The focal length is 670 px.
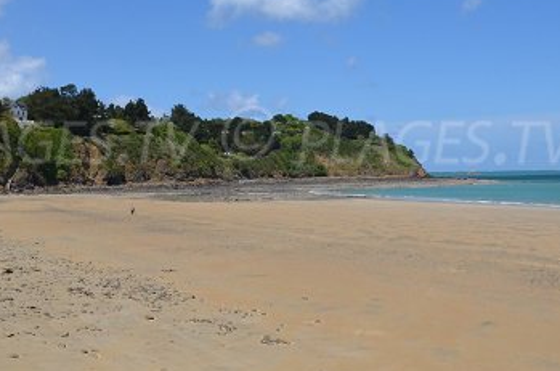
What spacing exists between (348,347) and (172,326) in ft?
6.84

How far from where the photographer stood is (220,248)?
16123 millimetres

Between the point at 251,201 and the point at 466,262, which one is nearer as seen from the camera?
the point at 466,262

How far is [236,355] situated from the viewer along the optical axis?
6639 mm

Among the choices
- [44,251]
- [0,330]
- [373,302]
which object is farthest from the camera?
[44,251]

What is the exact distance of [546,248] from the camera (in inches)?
649

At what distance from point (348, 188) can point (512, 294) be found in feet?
207

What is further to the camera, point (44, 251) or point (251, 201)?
point (251, 201)

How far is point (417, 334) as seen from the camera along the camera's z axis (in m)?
7.68

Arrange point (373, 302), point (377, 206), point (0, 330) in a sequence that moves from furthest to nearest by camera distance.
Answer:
point (377, 206), point (373, 302), point (0, 330)

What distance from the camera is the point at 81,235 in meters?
19.0

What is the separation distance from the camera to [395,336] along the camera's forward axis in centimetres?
759

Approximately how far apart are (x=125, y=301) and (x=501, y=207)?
28.4m

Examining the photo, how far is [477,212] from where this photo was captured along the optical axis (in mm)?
30388

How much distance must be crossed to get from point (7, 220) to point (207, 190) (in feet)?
128

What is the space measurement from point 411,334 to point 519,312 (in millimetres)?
2166

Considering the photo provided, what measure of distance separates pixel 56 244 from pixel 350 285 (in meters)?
8.37

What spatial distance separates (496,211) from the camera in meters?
31.4

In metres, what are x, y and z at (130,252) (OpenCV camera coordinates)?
(-3.31, 1.49, 15.08)

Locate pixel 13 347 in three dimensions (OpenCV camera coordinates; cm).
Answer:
(-260, 158, 669)

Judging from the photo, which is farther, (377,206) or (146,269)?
(377,206)

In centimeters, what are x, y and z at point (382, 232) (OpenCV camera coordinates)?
(322, 145, 2105)

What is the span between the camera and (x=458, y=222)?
24.6m
